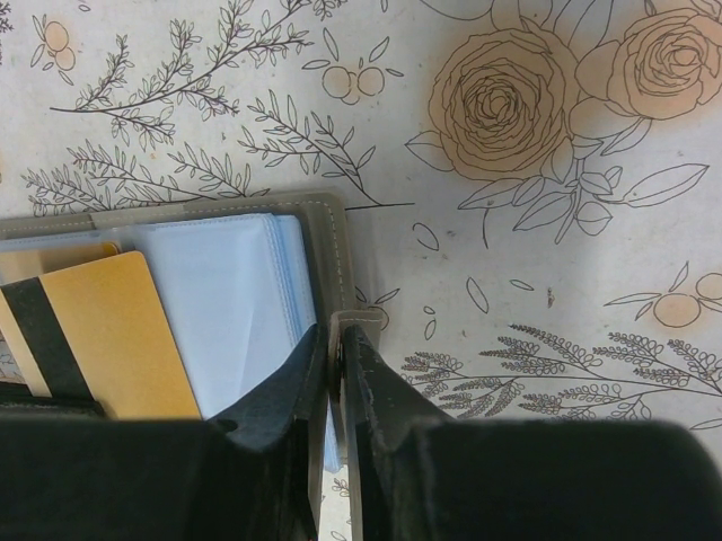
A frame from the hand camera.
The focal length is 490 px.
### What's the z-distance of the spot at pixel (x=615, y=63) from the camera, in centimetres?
~13.0 cm.

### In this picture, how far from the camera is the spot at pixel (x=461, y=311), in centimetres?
~16.0 cm.

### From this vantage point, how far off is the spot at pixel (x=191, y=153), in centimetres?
~16.7 cm.

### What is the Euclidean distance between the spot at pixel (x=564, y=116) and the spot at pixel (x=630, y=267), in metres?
~0.047 m.

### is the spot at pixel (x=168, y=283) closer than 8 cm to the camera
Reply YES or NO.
NO.

